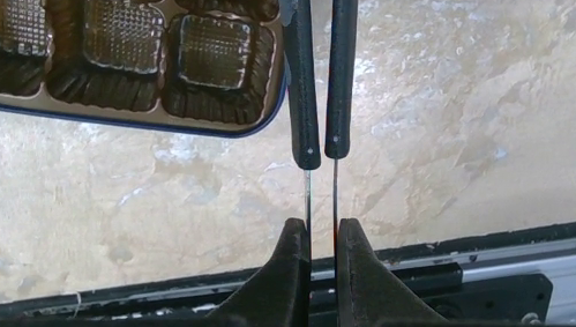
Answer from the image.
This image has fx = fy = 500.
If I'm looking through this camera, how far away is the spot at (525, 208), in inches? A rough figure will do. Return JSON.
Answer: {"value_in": 13}
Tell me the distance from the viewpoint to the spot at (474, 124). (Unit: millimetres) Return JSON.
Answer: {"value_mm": 296}
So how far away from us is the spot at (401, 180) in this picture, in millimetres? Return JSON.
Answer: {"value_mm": 307}
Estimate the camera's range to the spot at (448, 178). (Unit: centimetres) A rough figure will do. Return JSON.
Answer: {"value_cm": 31}
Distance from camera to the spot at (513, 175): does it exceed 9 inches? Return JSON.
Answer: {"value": true}
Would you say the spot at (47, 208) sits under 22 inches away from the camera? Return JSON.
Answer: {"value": true}
